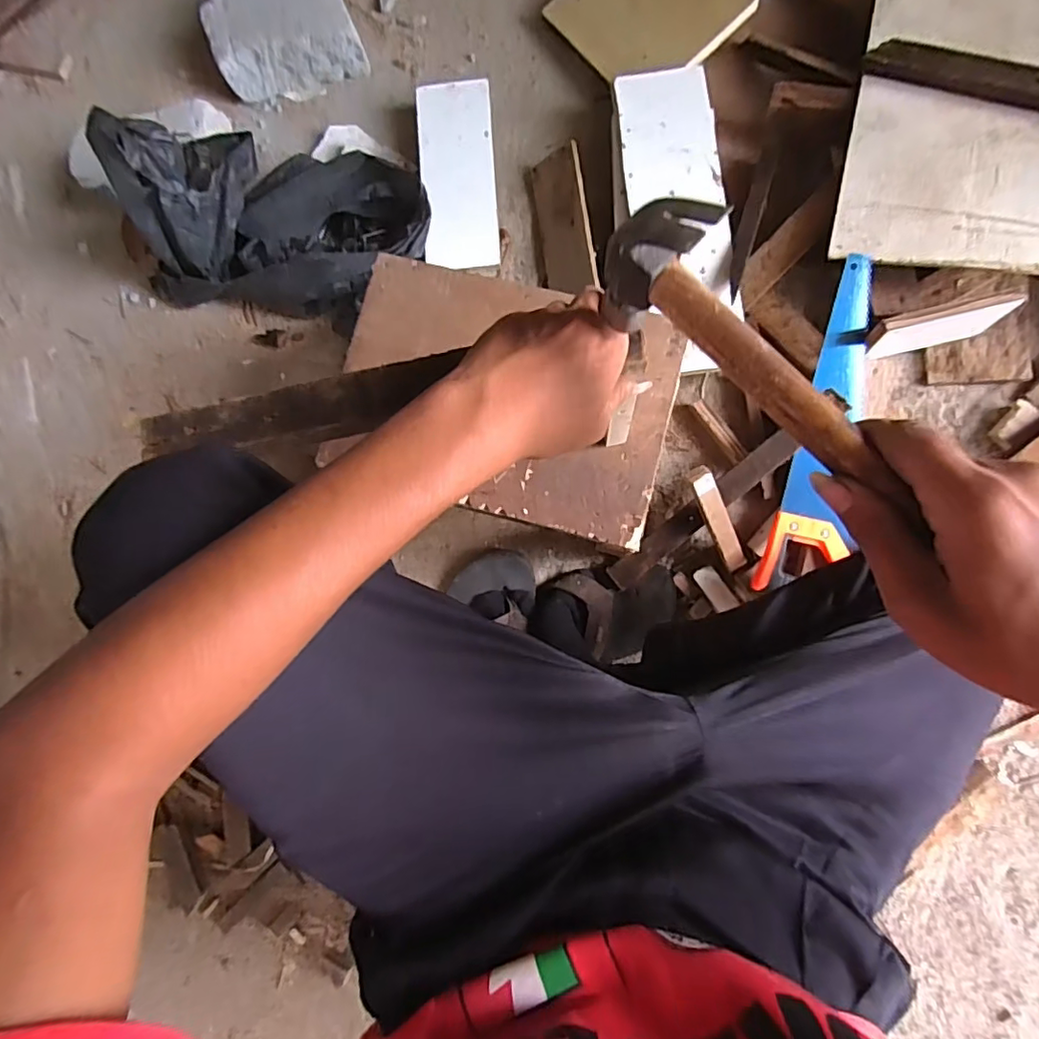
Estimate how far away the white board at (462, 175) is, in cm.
76.9
